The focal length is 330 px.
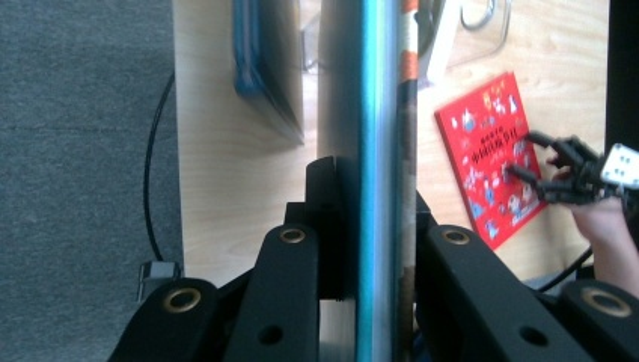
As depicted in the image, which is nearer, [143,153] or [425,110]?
[425,110]

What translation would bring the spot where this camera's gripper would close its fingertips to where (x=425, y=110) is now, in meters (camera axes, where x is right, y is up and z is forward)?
(0.142, 0.102, 0.355)

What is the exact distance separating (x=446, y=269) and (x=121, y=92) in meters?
1.01

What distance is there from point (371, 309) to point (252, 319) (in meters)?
0.03

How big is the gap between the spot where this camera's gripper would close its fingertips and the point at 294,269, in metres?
0.05

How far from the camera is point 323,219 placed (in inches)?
3.24

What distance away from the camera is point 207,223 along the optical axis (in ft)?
1.15

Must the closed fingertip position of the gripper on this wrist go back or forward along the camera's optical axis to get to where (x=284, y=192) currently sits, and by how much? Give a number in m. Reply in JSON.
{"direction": "forward", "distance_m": 0.273}

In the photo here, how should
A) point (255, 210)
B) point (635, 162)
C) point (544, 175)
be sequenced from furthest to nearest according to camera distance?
point (544, 175) → point (635, 162) → point (255, 210)

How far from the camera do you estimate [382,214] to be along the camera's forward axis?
0.07m

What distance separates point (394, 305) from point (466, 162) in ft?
1.56

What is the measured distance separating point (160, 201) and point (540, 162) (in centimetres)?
91.0

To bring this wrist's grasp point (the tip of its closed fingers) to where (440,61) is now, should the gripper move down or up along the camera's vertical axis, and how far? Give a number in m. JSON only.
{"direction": "up", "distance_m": 0.112}

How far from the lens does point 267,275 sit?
6.3 centimetres

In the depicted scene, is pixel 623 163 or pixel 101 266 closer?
pixel 623 163

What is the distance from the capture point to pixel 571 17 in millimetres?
599

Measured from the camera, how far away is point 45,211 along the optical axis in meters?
0.81

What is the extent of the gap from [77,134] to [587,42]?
1.16 meters

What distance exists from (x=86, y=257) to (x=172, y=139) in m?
0.38

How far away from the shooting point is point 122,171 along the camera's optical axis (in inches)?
34.50

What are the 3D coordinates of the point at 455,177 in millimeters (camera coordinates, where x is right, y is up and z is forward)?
(207, 6, 496)

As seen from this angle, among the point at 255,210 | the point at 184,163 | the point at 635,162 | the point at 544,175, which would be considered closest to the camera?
the point at 184,163

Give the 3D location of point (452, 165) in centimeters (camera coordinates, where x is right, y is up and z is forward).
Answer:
(20.0, 2.4, 49.0)

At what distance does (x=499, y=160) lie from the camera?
520 millimetres

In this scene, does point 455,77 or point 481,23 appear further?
point 455,77

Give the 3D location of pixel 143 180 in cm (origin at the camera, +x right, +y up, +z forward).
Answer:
(-48.3, 0.2, 89.7)

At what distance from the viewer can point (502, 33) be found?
1.055ft
